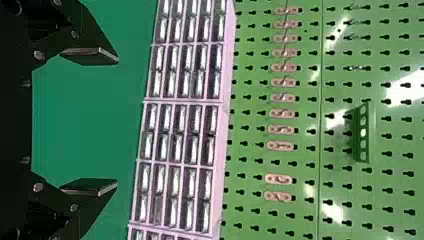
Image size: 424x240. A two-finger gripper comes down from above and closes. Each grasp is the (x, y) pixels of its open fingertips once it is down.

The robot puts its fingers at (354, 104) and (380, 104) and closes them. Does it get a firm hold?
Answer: No

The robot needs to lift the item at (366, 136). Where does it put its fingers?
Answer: [[353, 125], [379, 139]]

